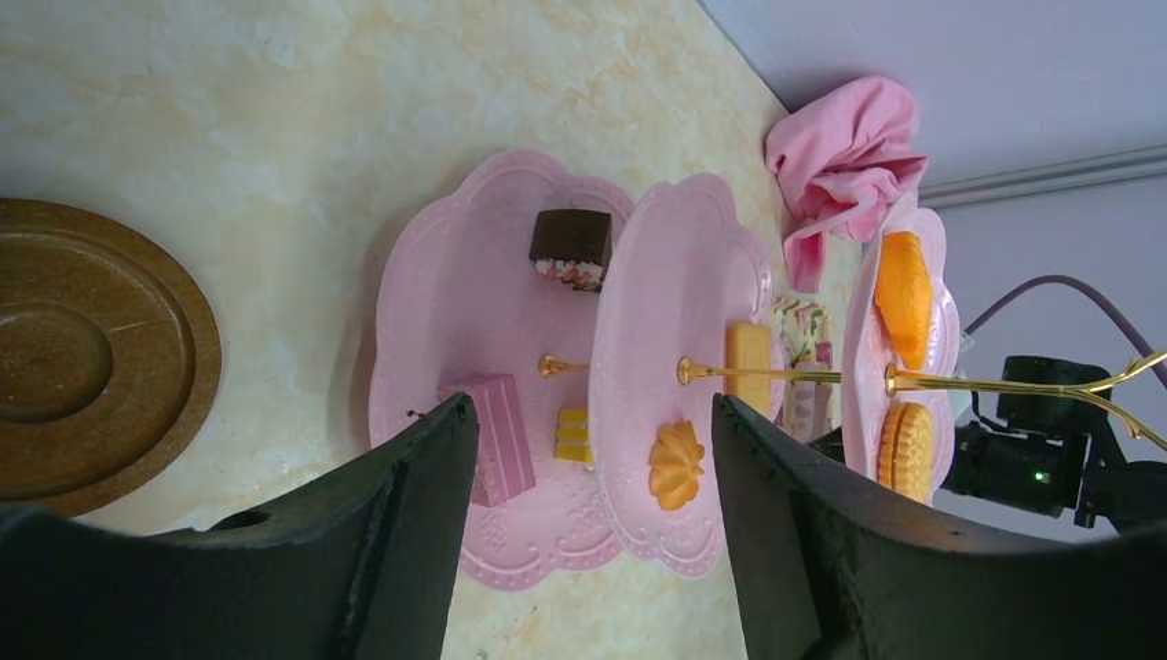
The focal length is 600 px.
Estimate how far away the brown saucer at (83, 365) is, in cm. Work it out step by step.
Physical span ≈ 10.1 cm
Opposite edges: (110, 220), (110, 501)
Span in pixels = 501 − 220 = 281 px
Depth = focal length × physical span ÷ span in pixels = 600 × 10.1 ÷ 281 = 21.6 cm
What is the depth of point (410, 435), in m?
0.112
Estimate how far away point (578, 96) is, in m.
0.417
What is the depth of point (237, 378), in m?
0.252
